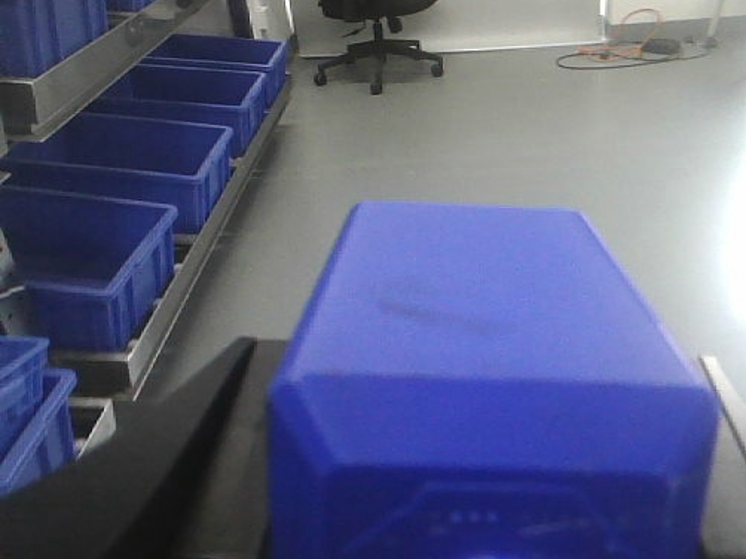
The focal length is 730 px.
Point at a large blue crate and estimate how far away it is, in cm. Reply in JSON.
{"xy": [494, 424], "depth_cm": 7.0}
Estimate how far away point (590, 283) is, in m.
0.094
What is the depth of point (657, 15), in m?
3.878
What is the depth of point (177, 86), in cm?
245.3
